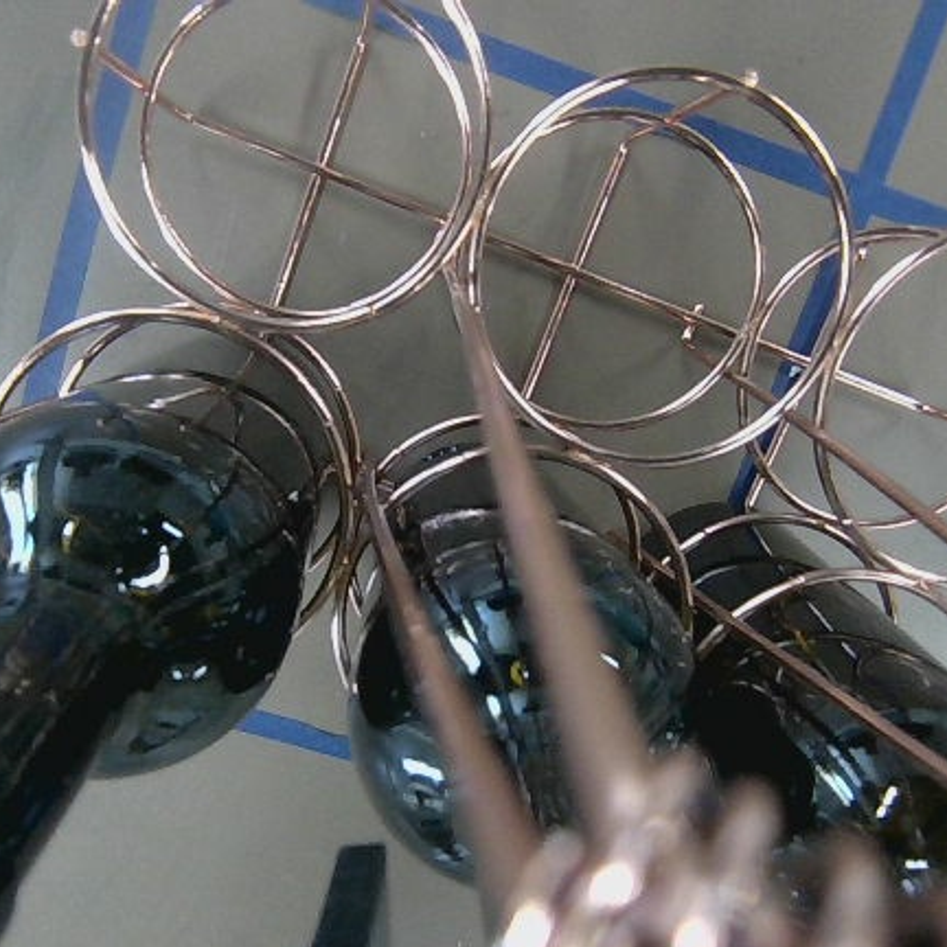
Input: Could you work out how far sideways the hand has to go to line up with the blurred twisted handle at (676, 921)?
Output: 0.6 in right
